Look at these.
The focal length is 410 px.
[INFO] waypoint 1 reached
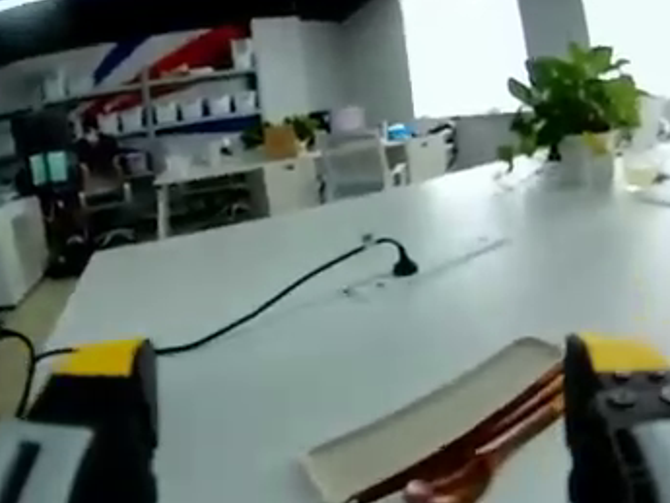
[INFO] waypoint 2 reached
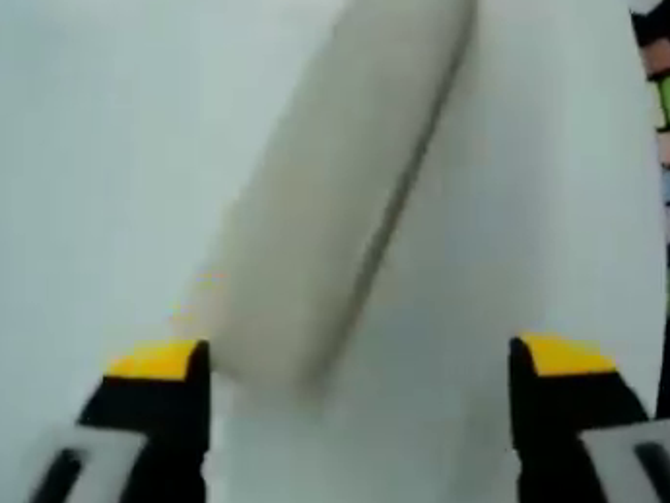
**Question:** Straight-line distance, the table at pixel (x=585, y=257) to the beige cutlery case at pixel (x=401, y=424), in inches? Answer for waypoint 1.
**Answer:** 15.5 inches

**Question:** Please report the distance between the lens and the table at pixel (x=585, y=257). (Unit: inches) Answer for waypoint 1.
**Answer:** 20.3 inches

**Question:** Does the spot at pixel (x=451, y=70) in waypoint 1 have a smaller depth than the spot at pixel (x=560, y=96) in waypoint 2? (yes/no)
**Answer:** No

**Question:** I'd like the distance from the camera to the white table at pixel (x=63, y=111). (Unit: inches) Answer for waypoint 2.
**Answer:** 8.1 inches

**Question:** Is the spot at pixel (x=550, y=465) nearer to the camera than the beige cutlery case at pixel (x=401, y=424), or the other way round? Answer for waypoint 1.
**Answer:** The spot at pixel (x=550, y=465)

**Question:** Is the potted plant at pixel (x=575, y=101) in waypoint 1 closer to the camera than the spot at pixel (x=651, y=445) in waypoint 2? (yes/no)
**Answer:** No

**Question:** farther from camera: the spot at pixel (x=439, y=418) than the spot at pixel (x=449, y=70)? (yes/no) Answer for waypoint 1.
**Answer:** No

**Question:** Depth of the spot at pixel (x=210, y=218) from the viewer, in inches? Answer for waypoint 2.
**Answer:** 7.3 inches

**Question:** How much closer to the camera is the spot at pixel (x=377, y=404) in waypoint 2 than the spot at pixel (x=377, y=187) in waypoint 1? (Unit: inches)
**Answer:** 108.1 inches

